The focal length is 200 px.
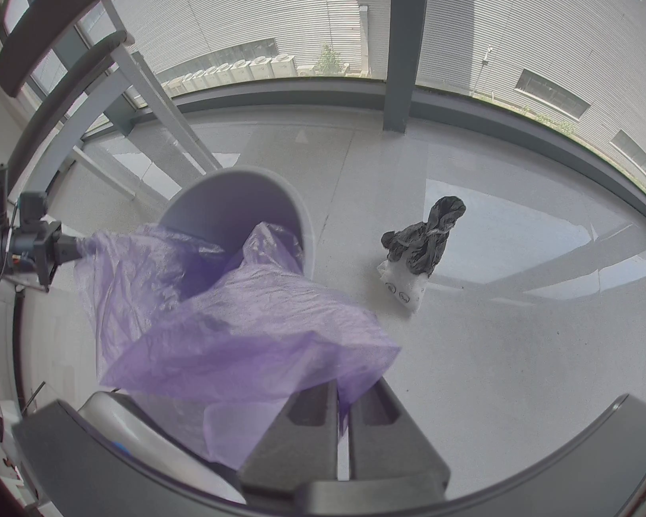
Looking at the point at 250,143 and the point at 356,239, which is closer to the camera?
the point at 356,239

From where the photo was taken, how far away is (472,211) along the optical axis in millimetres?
389

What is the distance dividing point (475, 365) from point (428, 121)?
63.3 cm

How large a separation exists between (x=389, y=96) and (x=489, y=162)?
320 mm

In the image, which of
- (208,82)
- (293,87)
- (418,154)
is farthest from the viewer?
(208,82)

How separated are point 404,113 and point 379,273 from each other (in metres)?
0.408

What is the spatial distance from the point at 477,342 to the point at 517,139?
0.596 metres

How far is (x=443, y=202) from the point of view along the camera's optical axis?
0.250m

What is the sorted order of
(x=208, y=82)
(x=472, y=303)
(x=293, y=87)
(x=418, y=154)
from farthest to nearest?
(x=208, y=82)
(x=293, y=87)
(x=418, y=154)
(x=472, y=303)

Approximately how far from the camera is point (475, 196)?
39.7cm

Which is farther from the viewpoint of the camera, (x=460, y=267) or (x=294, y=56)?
(x=294, y=56)

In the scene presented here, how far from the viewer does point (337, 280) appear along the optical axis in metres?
0.402

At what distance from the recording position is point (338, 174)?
1.551 feet

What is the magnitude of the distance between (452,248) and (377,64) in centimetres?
55.9

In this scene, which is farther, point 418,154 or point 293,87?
point 293,87

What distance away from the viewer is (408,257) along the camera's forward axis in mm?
272

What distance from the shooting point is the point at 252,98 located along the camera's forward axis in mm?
588

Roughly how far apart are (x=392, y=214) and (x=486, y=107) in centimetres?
48.7

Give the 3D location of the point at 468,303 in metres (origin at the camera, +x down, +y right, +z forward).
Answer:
(0.093, 0.279, 0.342)

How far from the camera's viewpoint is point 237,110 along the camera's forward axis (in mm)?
638

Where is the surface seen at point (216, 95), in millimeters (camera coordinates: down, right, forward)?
(-623, -434, 615)

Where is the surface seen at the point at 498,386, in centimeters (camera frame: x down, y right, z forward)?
(25.9, 33.4, 28.3)

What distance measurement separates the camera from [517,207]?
36.8cm
